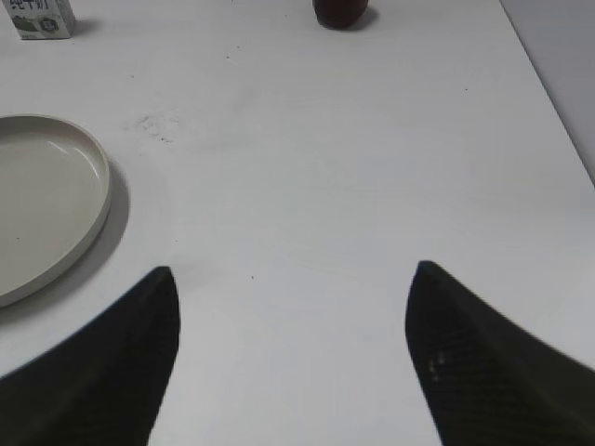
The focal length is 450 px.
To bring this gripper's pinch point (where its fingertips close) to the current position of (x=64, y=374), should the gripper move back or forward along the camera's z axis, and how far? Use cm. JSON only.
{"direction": "back", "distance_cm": 5.0}

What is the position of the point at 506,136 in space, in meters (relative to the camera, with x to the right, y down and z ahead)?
(0.201, -0.068, 0.446)

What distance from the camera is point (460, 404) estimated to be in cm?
9.3

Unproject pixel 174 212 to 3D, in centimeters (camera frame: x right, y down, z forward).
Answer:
(-11.2, 0.6, 40.9)

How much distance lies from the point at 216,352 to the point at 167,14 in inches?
17.99

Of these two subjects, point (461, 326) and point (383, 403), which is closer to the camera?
point (461, 326)

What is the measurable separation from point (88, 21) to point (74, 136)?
0.801 feet

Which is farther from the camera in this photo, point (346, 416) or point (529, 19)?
point (529, 19)

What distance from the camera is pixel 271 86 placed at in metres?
0.507

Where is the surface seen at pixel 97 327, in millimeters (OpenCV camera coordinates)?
(-38, 23, 86)

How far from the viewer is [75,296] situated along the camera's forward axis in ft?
1.181

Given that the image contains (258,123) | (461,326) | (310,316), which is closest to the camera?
(461,326)

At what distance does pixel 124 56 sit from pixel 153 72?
0.052 m

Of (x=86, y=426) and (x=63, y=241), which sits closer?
(x=86, y=426)

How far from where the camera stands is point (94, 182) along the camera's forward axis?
416mm

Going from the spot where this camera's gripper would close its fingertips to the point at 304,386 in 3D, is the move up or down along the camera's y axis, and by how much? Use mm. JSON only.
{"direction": "down", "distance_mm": 99}

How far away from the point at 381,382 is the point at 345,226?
13.0cm

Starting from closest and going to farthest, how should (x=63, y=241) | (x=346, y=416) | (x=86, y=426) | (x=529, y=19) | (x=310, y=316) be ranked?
(x=86, y=426), (x=346, y=416), (x=310, y=316), (x=63, y=241), (x=529, y=19)

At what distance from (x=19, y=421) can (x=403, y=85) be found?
0.494 metres

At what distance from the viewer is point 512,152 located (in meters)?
0.432

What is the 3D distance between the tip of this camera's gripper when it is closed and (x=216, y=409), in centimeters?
22.7

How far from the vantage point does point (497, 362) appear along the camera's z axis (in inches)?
3.08

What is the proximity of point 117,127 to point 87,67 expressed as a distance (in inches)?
4.67

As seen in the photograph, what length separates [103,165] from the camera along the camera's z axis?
1.340 ft

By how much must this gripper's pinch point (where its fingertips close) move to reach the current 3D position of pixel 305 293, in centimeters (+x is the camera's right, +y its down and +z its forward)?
(0.6, 4.3, 23.6)

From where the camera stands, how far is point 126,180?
0.432 meters

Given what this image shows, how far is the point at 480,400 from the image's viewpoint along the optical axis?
0.084m
